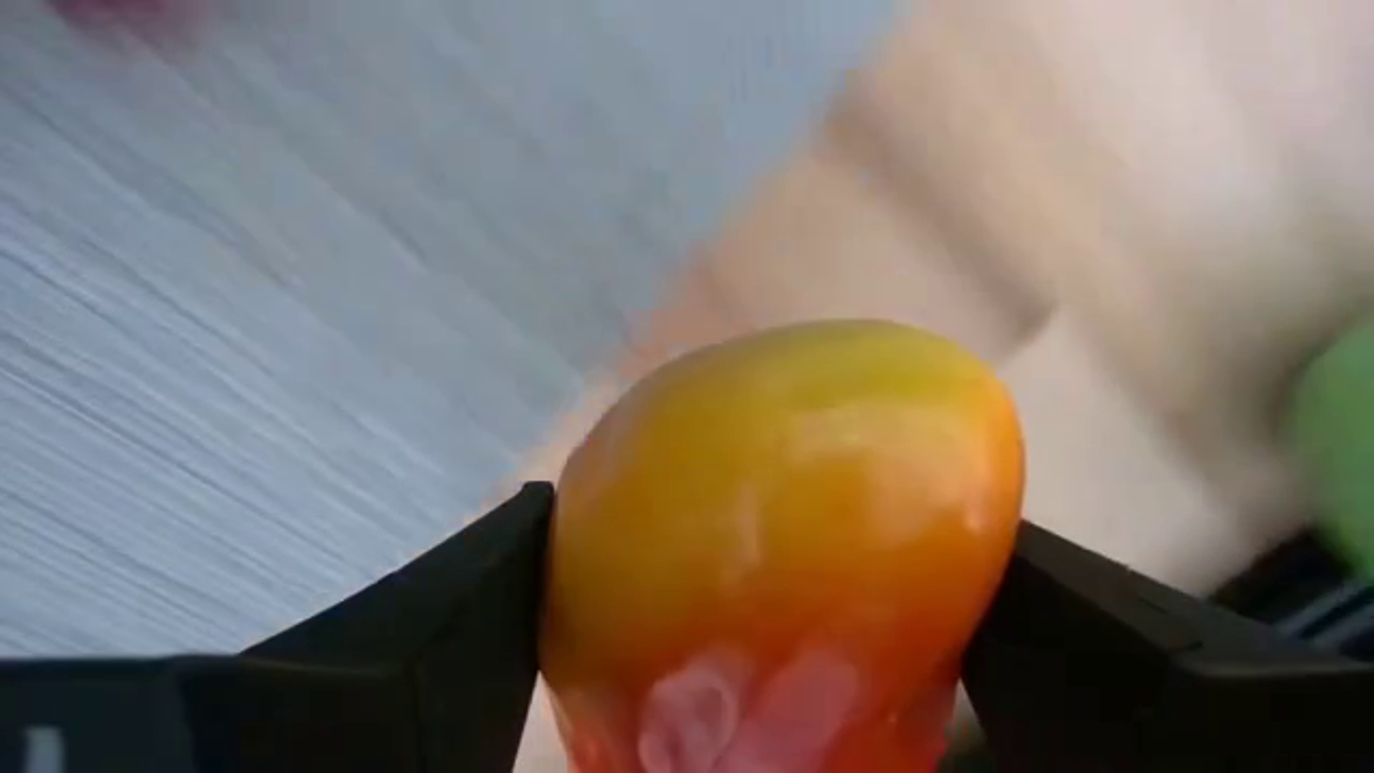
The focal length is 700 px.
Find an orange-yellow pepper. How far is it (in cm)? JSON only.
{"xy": [788, 512], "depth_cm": 7.2}
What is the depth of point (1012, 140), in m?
0.160
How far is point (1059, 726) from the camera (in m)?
0.072
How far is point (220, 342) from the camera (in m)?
0.171
